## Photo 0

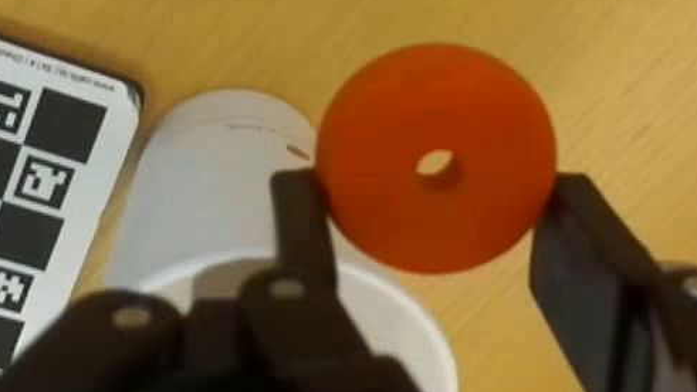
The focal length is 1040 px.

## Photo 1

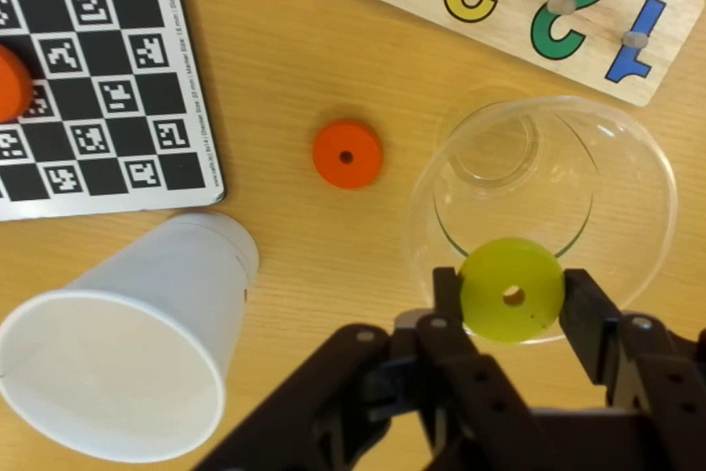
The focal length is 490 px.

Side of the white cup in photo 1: left.
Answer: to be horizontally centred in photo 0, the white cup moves right.
